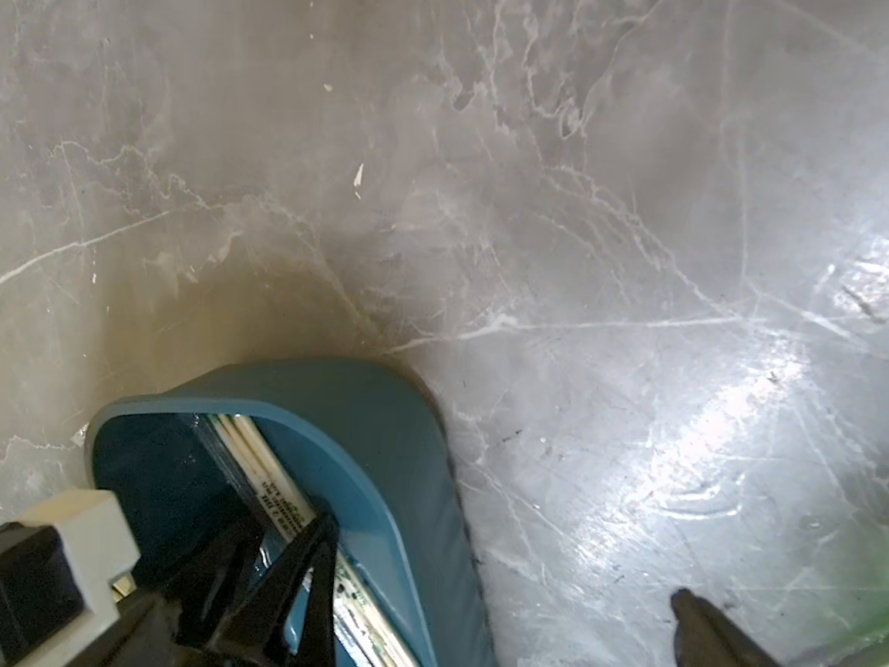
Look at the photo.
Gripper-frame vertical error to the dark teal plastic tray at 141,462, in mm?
down by 71 millimeters
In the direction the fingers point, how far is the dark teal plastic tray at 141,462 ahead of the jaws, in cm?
12.5 centimeters
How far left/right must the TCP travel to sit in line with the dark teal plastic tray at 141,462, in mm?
left by 123 millimeters
